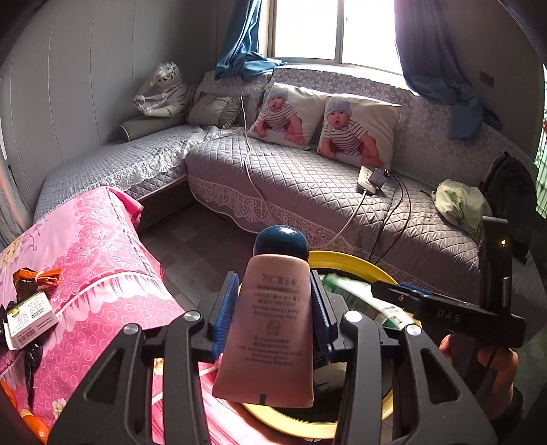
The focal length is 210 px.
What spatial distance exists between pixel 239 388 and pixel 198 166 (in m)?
1.028

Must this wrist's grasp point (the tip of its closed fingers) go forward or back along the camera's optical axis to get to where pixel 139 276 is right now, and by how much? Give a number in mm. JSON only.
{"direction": "forward", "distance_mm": 137}

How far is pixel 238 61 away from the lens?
50.07 inches

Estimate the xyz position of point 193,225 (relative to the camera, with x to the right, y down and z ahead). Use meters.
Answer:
(-0.473, 0.017, 1.185)

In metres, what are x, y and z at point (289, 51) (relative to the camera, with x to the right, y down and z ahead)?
(0.148, -1.568, 1.455)

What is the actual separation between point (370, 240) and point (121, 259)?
629 mm

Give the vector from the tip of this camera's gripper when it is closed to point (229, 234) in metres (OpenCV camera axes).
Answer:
(-0.240, 0.031, 0.999)

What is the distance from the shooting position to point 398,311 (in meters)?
0.192

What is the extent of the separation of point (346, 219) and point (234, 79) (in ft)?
4.700

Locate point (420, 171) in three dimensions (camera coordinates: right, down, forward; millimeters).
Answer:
(772, -269, 886)

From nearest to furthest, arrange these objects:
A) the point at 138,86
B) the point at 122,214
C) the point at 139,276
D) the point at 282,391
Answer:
the point at 282,391 → the point at 139,276 → the point at 122,214 → the point at 138,86

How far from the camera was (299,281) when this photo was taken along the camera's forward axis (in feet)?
0.324

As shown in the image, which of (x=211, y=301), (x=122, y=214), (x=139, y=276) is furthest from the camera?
(x=122, y=214)

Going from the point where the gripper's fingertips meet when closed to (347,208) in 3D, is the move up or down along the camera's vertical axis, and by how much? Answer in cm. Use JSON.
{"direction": "up", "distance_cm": 7.6}

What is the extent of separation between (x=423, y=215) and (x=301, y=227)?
0.452 meters

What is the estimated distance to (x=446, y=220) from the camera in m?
0.592

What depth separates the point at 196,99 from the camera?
61.82 inches

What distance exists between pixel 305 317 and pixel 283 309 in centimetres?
1.1

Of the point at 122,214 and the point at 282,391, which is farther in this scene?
the point at 122,214

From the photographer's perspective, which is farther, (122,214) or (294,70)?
(294,70)

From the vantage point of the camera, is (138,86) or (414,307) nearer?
(414,307)

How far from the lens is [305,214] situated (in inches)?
27.53

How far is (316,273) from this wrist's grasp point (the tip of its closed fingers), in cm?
3.0

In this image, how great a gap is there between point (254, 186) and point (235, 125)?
2.734 feet

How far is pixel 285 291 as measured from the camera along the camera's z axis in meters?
0.094

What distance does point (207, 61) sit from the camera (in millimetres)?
1661

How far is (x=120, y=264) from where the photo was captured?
26.0 cm
